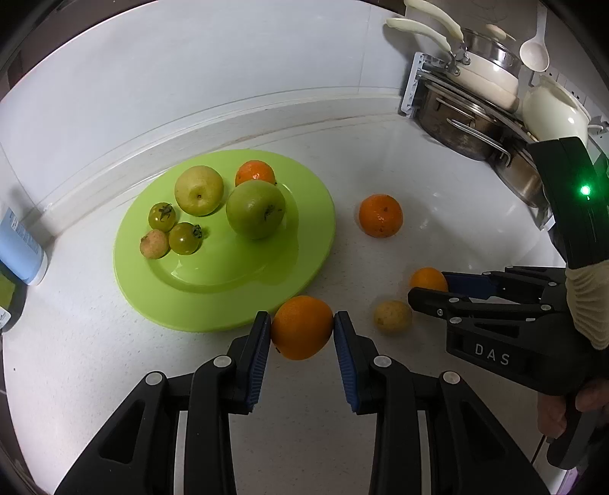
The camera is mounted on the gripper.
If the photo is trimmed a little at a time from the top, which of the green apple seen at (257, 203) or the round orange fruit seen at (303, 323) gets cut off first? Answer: the green apple
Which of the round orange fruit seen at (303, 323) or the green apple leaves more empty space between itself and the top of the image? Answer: the round orange fruit
